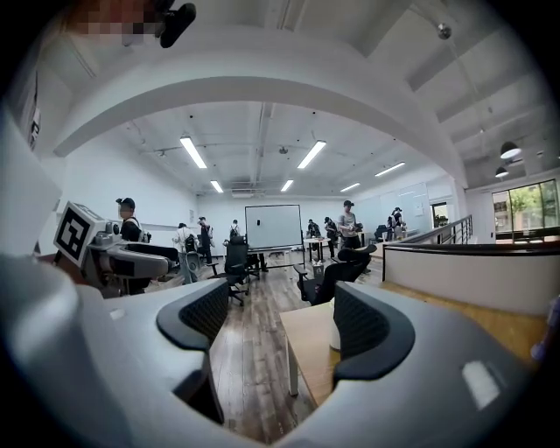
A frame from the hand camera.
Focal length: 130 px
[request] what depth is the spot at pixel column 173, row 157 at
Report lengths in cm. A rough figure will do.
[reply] Estimated at 301 centimeters.
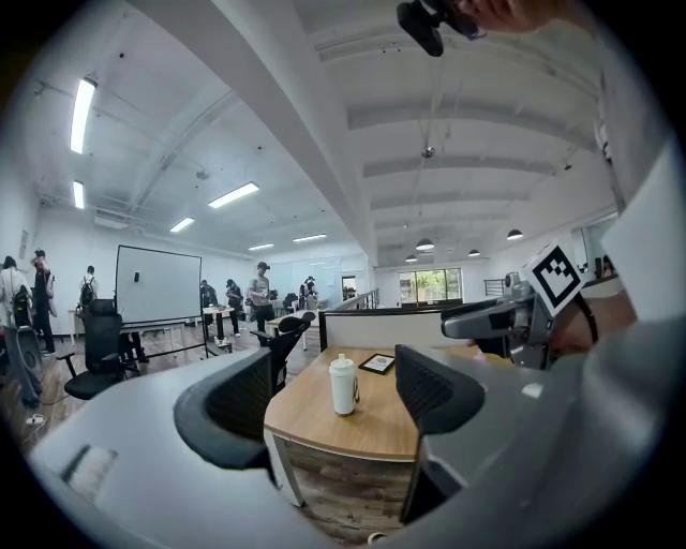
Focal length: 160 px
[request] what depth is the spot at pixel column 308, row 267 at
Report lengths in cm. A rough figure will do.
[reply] Estimated at 647 centimeters.
